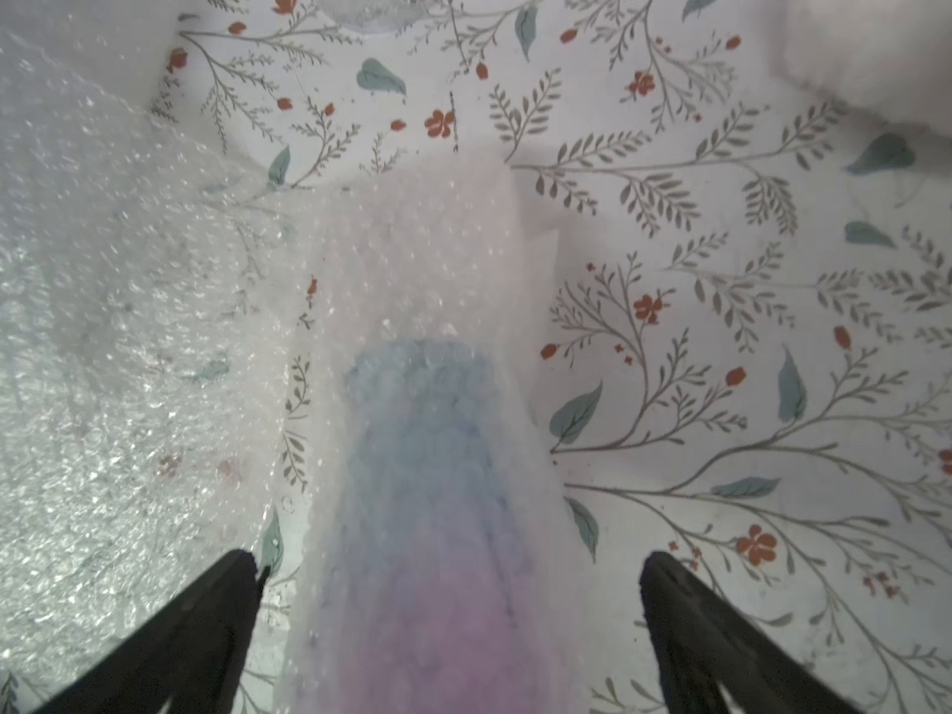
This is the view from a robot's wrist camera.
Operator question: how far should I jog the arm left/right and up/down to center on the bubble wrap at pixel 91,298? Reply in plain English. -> Jog 204 mm to the left and 11 mm up.
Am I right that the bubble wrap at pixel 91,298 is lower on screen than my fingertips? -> No.
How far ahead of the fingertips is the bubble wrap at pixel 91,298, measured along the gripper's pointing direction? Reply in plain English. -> Roughly 149 mm.
